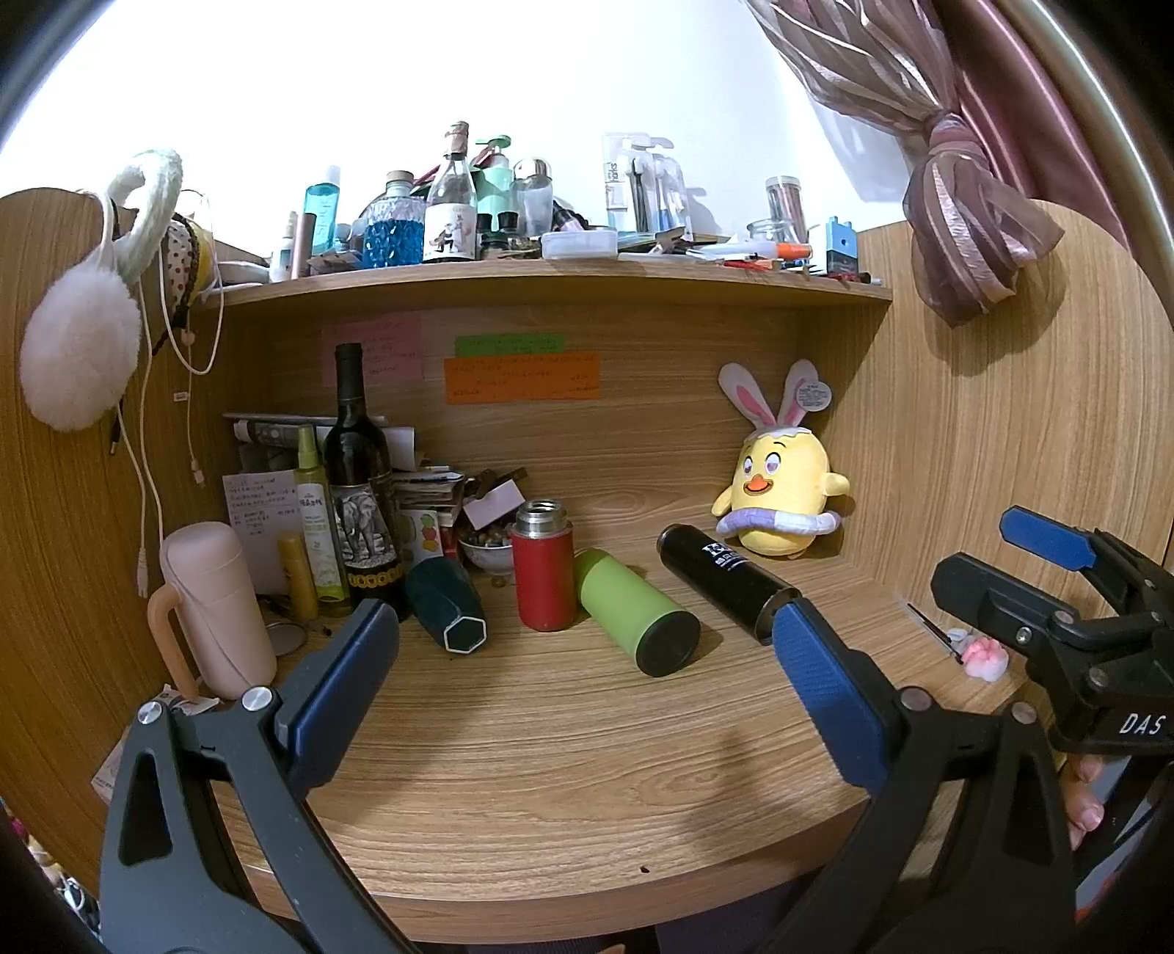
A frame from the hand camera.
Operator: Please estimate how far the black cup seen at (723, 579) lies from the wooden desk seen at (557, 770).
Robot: 25.6cm
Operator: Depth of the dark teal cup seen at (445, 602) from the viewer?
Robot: 39.3cm
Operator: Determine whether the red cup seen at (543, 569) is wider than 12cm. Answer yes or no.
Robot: no
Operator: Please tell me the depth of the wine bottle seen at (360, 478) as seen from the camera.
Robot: 39.4cm
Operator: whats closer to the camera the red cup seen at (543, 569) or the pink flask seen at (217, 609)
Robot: the pink flask
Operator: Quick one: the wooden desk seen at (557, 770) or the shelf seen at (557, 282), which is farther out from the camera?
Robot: the shelf
